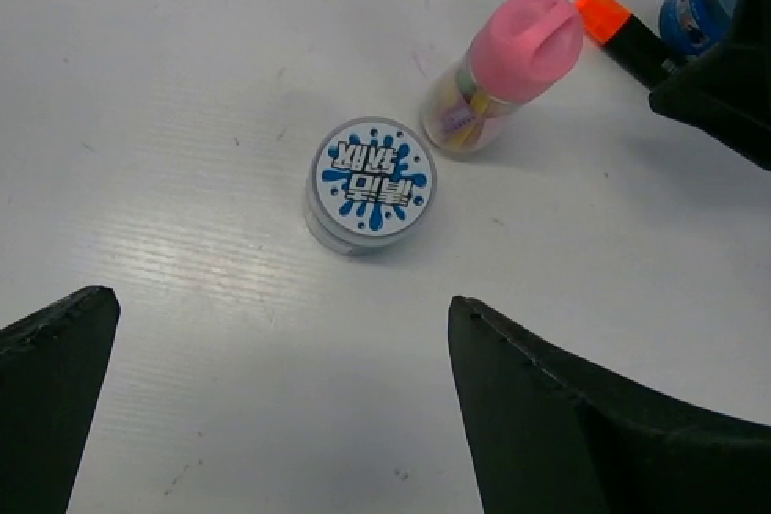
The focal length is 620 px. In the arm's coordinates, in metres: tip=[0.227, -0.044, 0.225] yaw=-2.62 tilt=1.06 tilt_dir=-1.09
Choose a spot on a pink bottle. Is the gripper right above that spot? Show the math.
Pink bottle: pixel (507, 66)
Where the gripper would land: (265, 329)
Offset right in the picture ≈ 0.099 m
Offset up in the picture ≈ 0.109 m
Picture right, in the arm's axes = (cos(yaw), sin(yaw)) = (cos(-2.62), sin(-2.62)) = (-0.867, -0.498)
Picture up, in the arm's axes = (-sin(yaw), cos(yaw)) = (0.498, -0.867)
Move = offset right * picture right + offset up * picture up = 0.099 * (-0.867, -0.498) + 0.109 * (0.498, -0.867) = (-0.032, -0.144) m
Target = tip + move = (0.227, -0.044) + (-0.032, -0.144) = (0.195, -0.188) m
Length of the move = sqrt((-0.032)^2 + (-0.144)^2) = 0.148 m
Lined up (within 0.02 m)? 0.148 >= 0.02, so no
